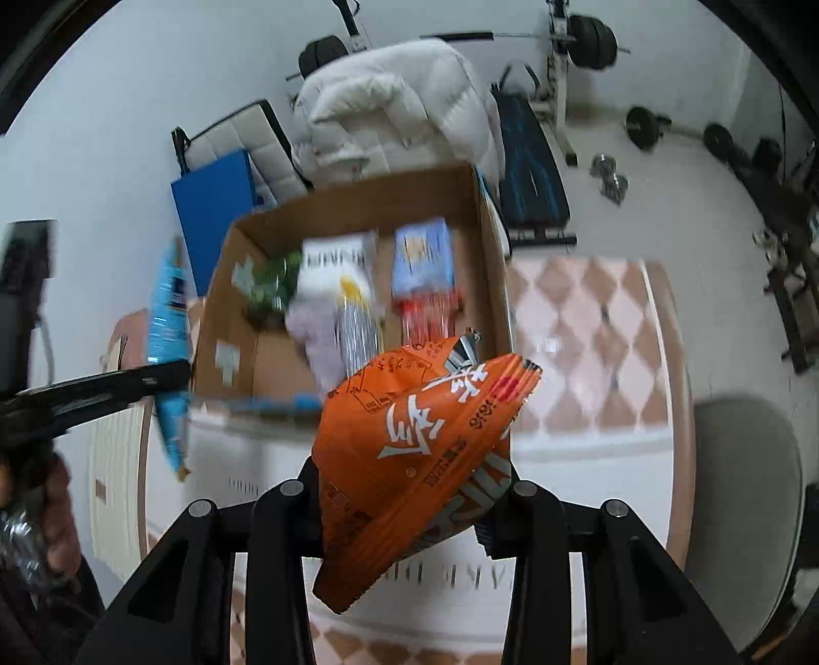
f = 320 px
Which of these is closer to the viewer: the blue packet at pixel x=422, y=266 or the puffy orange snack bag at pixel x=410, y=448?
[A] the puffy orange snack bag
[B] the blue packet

[A]

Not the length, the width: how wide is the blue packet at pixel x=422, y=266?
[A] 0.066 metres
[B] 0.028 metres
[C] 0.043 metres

[A]

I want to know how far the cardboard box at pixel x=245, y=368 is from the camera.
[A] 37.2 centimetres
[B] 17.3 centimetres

[A]

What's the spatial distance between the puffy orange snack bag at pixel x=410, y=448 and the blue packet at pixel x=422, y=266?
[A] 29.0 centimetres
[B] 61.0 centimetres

[A]

